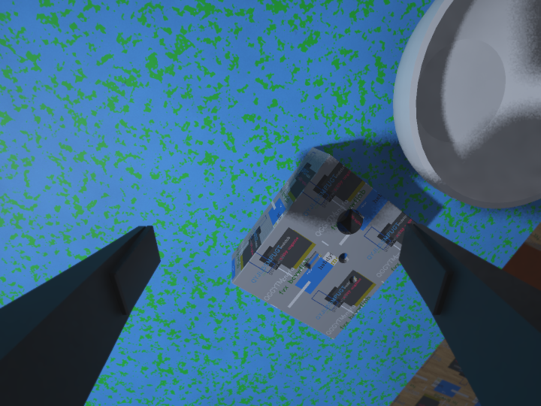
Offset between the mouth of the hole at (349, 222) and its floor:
0.020 m
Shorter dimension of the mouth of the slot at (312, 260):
0.005 m
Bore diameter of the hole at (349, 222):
0.016 m
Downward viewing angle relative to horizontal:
71°
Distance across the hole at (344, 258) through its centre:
0.007 m
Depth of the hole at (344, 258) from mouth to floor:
0.009 m
